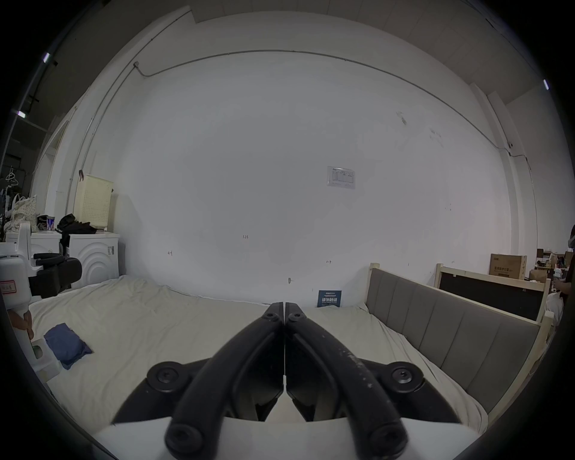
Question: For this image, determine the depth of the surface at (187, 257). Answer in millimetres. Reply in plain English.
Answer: The estimated depth of the surface at (187, 257) from the camera is 1168mm.

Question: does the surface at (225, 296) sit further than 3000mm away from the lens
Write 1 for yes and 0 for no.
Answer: 0

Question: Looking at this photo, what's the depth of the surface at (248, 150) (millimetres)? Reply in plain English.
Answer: Seen from the camera, the surface at (248, 150) lies at a depth of 1206mm.

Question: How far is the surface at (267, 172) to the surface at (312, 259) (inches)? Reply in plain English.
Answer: The 3D distance between the surface at (267, 172) and the surface at (312, 259) comes to 28in.

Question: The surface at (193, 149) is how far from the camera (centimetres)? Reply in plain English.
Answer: The distance from the camera to the surface at (193, 149) is 120cm.

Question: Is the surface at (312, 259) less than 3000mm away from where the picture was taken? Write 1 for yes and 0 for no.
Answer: 1

